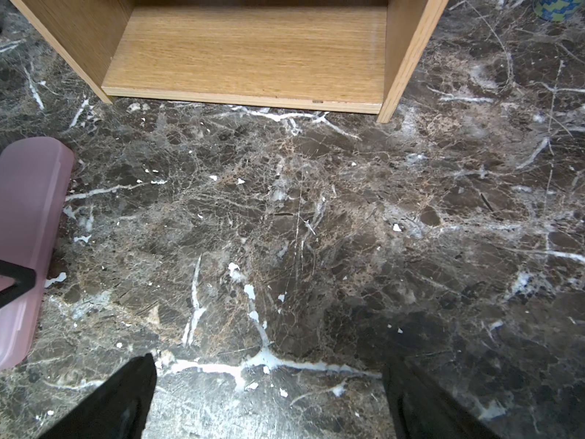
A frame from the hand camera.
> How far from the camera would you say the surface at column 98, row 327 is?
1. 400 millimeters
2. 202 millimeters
2. 202 millimeters
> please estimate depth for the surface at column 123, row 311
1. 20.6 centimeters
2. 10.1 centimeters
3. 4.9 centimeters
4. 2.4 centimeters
1. 20.6 centimeters
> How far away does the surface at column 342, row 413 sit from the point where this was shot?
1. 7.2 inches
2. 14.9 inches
1. 7.2 inches
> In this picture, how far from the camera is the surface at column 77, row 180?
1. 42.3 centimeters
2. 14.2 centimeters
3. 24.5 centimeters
3. 24.5 centimeters
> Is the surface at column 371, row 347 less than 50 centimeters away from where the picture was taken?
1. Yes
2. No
1. Yes
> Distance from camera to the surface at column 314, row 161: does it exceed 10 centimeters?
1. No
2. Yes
2. Yes
